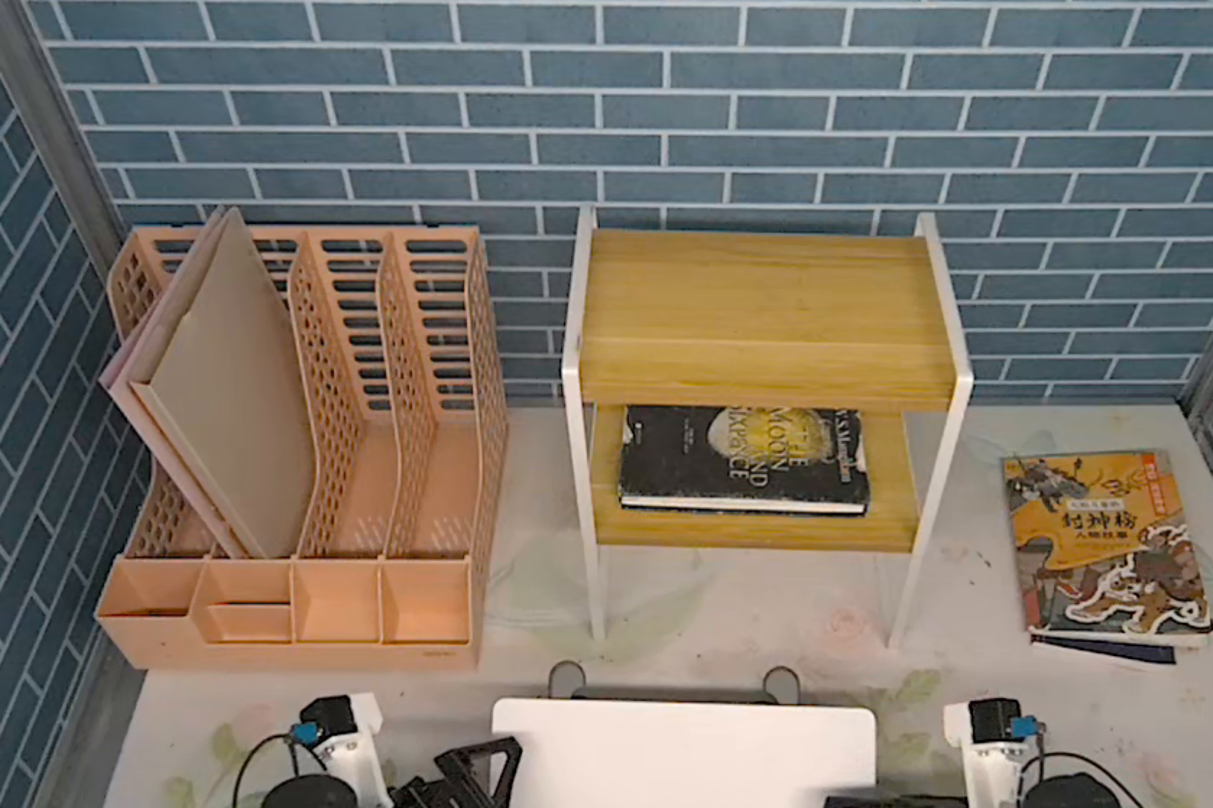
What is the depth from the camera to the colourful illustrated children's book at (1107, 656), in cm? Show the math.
Actual size ≈ 13.2 cm
Edges: (1037, 646), (1177, 665)
Size in pixels = √((1177 − 1037)² + (665 − 646)²) = 141 px
Focal length ≈ 1060 px
Distance from the camera = focal length × actual size / size in pixels = 1060 × 13.2 / 141 = 99.2 cm
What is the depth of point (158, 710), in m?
0.99
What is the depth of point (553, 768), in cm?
85.2
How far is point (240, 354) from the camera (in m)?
0.99
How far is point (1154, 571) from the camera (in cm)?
105.2
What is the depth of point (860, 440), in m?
0.95
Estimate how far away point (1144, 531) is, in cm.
108.8
